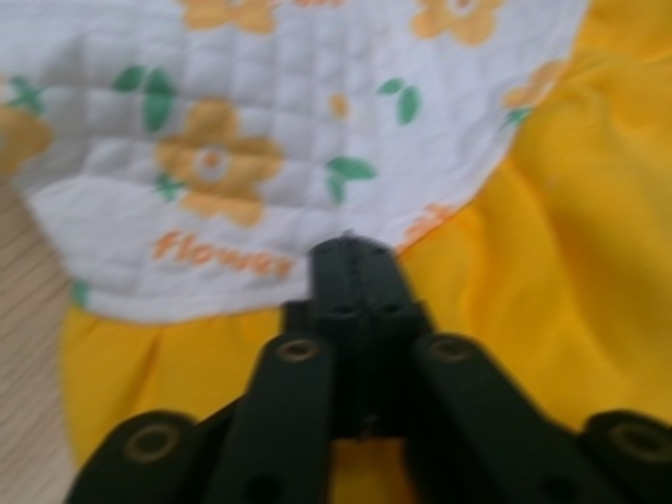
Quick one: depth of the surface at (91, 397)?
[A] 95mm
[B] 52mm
[A]

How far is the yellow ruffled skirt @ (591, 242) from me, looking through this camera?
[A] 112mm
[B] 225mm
[A]

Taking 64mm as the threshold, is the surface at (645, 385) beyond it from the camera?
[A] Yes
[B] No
[A]

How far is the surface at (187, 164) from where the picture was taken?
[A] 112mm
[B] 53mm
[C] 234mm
[A]

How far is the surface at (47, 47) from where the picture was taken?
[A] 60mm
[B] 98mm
[B]

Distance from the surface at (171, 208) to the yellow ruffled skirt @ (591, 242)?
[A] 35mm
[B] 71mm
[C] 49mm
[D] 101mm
[D]

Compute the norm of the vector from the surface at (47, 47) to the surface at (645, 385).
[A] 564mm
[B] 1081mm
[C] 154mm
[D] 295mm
[C]

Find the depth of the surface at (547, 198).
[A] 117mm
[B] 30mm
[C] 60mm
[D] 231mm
[A]

